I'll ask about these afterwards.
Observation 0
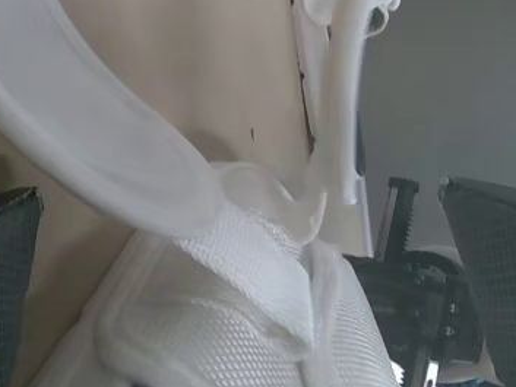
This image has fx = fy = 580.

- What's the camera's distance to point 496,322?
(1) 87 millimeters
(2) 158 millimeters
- 1
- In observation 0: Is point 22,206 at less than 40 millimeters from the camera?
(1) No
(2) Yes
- 1
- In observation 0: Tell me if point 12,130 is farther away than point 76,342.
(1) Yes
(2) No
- 2
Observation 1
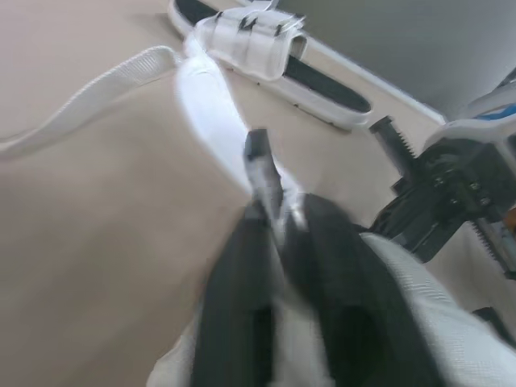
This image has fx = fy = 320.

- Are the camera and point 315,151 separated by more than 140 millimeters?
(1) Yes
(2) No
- 1
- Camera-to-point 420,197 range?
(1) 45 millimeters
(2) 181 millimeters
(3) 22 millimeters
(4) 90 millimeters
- 2
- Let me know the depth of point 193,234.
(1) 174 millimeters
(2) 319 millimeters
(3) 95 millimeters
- 1
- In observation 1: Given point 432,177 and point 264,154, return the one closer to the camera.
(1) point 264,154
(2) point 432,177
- 1
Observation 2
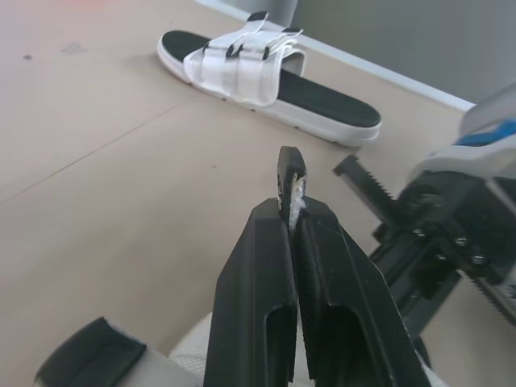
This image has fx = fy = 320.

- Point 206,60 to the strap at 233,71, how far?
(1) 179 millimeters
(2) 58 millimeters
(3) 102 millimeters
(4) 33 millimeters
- 4
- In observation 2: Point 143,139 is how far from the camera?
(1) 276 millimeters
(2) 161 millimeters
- 1
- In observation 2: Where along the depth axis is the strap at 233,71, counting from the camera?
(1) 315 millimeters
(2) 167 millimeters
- 1
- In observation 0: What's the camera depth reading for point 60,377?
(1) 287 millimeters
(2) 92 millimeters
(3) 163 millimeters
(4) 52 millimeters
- 2
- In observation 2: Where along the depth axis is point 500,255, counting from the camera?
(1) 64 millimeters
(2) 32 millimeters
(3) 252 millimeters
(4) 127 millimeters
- 4
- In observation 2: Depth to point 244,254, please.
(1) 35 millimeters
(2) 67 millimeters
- 2
